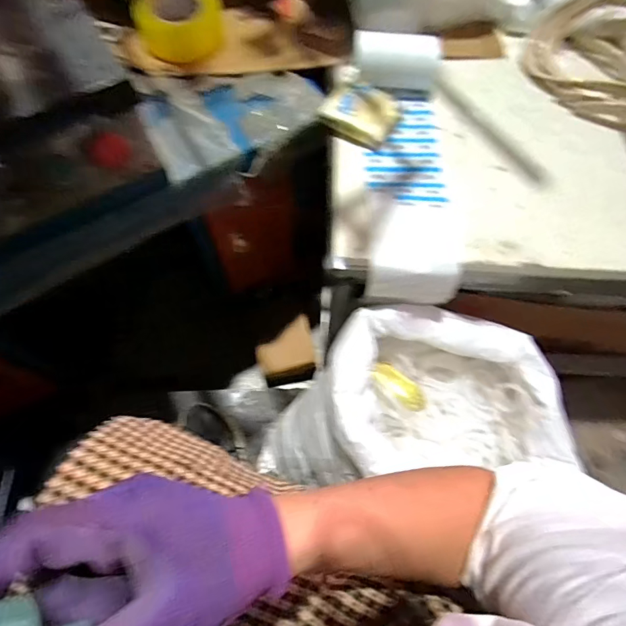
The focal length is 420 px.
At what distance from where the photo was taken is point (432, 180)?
57.2cm

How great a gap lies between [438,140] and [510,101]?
0.426 ft

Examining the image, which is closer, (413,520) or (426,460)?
(413,520)

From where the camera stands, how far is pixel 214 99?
62.9 cm

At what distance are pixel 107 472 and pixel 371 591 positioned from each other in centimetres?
25.7

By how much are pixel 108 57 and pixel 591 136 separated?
636 mm

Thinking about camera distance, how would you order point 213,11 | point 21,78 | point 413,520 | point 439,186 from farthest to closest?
point 213,11 → point 439,186 → point 21,78 → point 413,520

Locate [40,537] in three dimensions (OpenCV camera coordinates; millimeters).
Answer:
(-111, 92, 171)

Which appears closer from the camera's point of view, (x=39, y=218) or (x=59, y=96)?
(x=59, y=96)

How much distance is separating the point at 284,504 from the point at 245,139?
0.519 metres

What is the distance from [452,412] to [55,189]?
61.3 centimetres

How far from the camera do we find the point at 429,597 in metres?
0.365

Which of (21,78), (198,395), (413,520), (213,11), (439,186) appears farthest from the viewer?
(198,395)

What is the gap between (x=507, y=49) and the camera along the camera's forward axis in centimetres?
68.0

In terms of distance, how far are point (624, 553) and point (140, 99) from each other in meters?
0.705

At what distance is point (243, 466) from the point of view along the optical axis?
475mm

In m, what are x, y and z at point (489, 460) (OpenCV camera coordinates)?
(0.264, 0.221, 0.627)

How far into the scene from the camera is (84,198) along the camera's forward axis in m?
0.509

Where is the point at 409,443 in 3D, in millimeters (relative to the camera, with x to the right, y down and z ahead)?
(135, 183, 590)

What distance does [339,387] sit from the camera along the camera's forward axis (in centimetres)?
52.6

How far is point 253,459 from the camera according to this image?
2.921ft

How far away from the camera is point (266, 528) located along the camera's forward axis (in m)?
0.228

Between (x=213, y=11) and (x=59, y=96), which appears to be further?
(x=213, y=11)
